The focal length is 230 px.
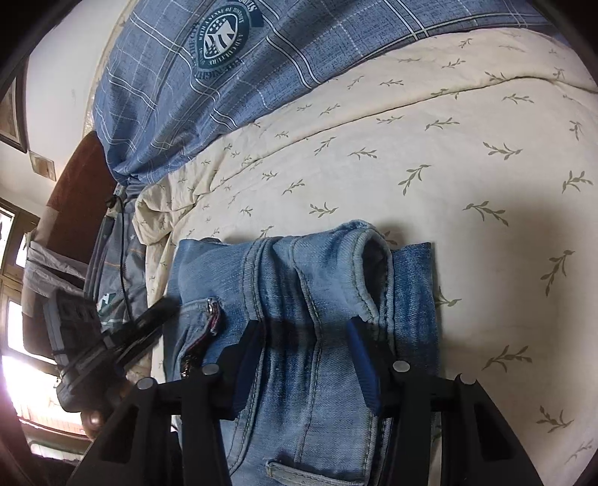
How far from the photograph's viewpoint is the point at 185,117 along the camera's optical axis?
0.311 meters

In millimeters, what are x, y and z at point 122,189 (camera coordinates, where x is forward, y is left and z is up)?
(508, 543, 220)

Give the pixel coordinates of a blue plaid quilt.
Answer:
[232, 64]

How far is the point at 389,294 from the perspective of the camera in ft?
0.346

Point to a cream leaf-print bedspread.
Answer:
[430,157]

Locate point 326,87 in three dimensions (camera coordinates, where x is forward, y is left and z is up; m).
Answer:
(0.222, -0.030, 0.216)

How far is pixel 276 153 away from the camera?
0.818 feet

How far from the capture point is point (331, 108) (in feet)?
0.670

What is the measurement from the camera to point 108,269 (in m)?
0.429

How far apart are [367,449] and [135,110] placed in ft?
2.187

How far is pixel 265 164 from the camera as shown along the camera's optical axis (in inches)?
10.07

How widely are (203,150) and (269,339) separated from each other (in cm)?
40.7

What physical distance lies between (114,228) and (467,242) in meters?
0.719

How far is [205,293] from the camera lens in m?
0.146

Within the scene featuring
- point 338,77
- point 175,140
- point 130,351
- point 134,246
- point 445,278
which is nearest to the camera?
point 445,278

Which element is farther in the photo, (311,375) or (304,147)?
(304,147)

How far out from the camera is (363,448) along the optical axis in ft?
0.253

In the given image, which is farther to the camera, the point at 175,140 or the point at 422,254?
the point at 175,140

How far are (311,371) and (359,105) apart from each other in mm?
225
